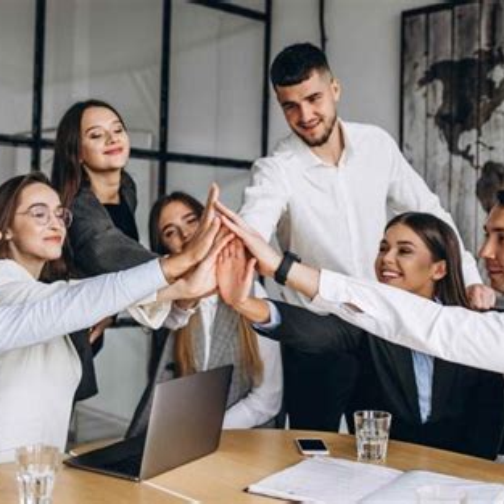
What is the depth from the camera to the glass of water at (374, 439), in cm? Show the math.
Edges: (372, 409), (372, 463)
True size across the view ≈ 10.8 cm
Size in pixels = 463 - 409 = 54 px
Focal length ≈ 850 px
Depth = focal length × true size / size in pixels = 850 × 10.8 / 54 = 170.0 cm
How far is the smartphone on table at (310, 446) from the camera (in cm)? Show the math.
Edges: (296, 445), (327, 446)
True size across the view ≈ 6.4 cm
Size in pixels = √((327 - 296)² + (446 - 445)²) = 31 px
Depth = focal length × true size / size in pixels = 850 × 6.4 / 31 = 175.5 cm
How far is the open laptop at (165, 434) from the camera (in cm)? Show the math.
Edges: (65, 462), (227, 397)
True size across the view ≈ 33.9 cm
Size in pixels = √((227 - 65)² + (462 - 397)²) = 175 px
Depth = focal length × true size / size in pixels = 850 × 33.9 / 175 = 164.7 cm
